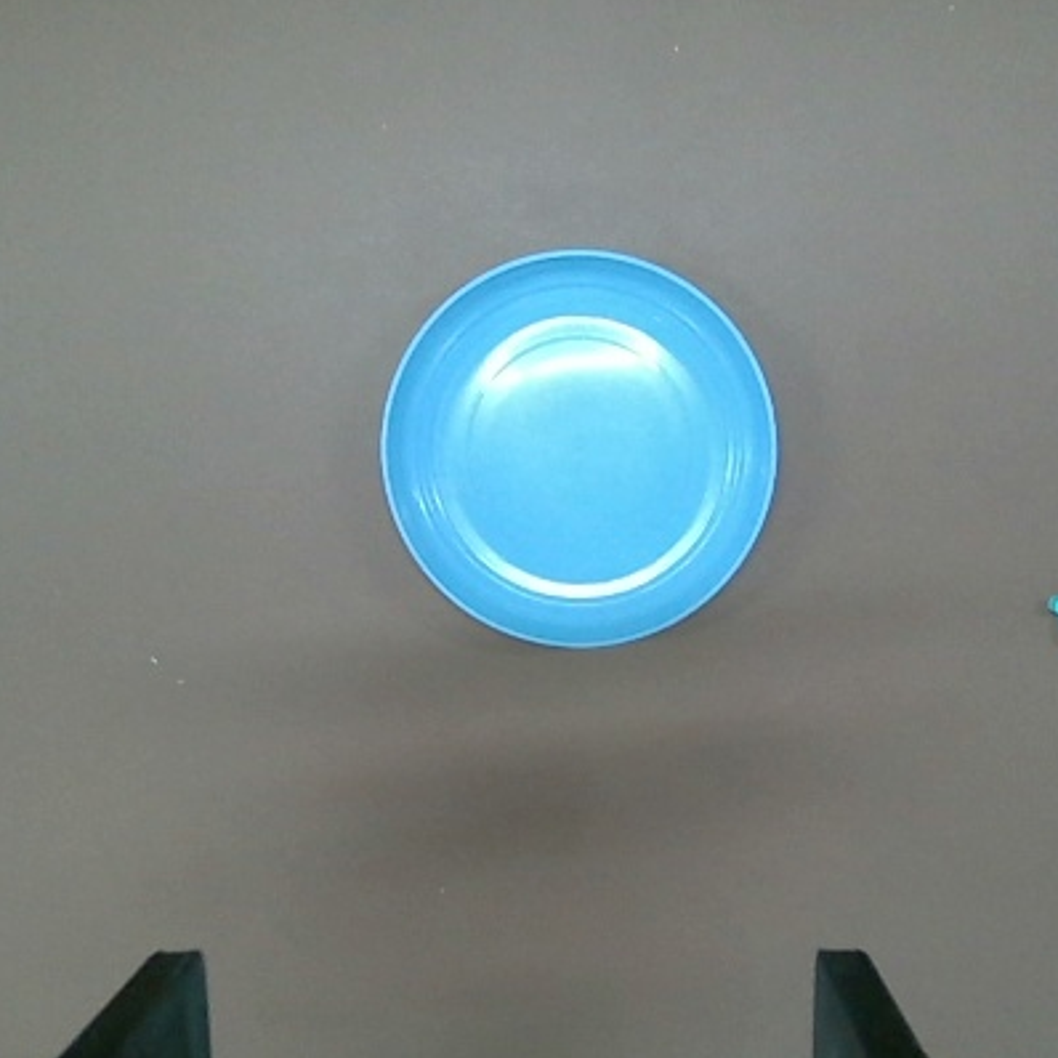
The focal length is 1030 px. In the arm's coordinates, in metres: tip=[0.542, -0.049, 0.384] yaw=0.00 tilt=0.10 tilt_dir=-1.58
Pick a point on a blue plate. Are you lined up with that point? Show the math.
Blue plate: pixel (580, 439)
Going straight down, the gripper lands at: (560, 564)
Offset right in the image ≈ 0.012 m
Offset up in the image ≈ 0.064 m
Image right, in the arm's axes = (cos(yaw), sin(yaw)) = (cos(0.00), sin(0.00)) = (1.000, 0.000)
Image up, in the arm's axes = (-sin(yaw), cos(yaw)) = (0.000, 1.000)
Move = offset right × image right + offset up × image up = 0.012 × (1.000, 0.000) + 0.064 × (0.000, 1.000) = (0.012, 0.064) m
Goal = tip + move = (0.542, -0.049) + (0.012, 0.064) = (0.554, 0.015) m
Distance to move = √(0.012² + 0.064²) = 0.065 m
Lined up (within 0.02 m)? 0.065 ≥ 0.02, so no
